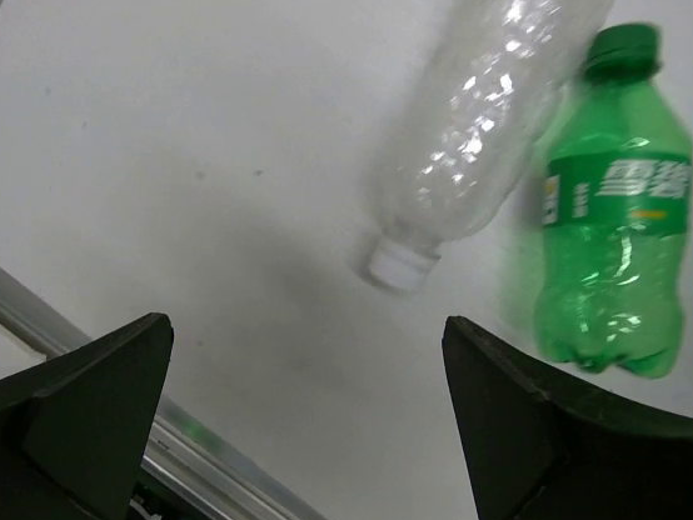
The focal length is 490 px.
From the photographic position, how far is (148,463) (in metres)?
0.329

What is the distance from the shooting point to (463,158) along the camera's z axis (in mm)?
225

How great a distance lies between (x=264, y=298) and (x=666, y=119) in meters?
0.221

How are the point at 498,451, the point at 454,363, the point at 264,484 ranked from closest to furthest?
1. the point at 498,451
2. the point at 454,363
3. the point at 264,484

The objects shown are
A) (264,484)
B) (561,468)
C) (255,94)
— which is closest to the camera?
(561,468)

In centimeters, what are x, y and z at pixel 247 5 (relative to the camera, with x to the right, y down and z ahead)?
(-5.5, -13.9, 26.8)

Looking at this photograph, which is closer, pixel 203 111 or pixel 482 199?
pixel 482 199

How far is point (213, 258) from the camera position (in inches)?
11.60

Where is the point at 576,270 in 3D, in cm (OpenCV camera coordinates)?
(10.6, 0.5, 23.1)

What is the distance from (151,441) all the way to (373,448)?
0.509ft

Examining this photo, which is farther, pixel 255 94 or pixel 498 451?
pixel 255 94

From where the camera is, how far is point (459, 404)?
131 mm

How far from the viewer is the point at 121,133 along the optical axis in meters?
0.286

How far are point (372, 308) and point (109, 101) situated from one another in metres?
0.197

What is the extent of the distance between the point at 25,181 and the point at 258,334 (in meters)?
0.175

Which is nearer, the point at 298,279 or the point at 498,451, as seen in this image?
the point at 498,451

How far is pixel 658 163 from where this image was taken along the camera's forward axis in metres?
0.211

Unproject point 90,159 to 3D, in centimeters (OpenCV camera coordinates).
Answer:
(-15.5, -6.1, 29.1)

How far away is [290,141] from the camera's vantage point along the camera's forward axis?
279 mm

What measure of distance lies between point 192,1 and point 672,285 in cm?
28.1

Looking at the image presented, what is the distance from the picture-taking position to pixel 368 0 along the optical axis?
0.262m

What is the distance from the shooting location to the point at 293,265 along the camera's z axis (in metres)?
0.291

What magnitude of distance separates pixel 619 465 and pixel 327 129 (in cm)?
24.0
